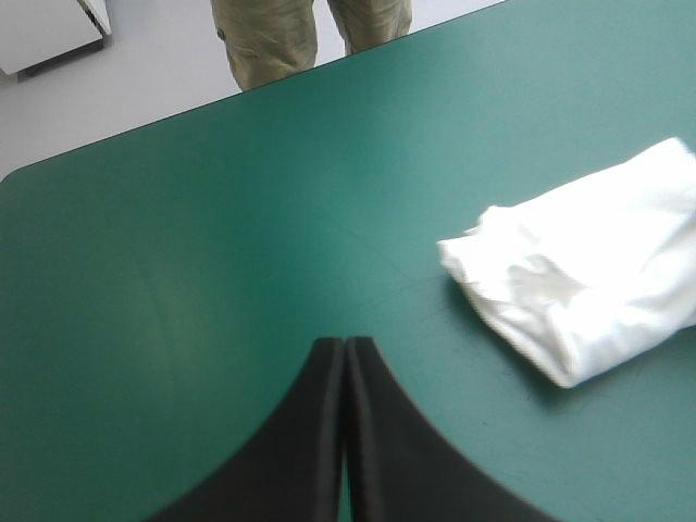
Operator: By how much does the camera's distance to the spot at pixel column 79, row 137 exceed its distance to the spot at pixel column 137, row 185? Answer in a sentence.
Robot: Along the viewing axis, the spot at pixel column 79, row 137 lies beyond the spot at pixel column 137, row 185 by 51.1 in.
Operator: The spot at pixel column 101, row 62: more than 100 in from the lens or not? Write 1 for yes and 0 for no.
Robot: 0
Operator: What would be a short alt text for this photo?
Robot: Gripper near a crumpled white cloth
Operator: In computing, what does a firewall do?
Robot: A firewall monitors network traffic and blocks connections that its rules don't allow.
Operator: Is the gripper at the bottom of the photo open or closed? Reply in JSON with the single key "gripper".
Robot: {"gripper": "closed"}
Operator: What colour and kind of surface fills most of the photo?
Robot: A dark green tabletop
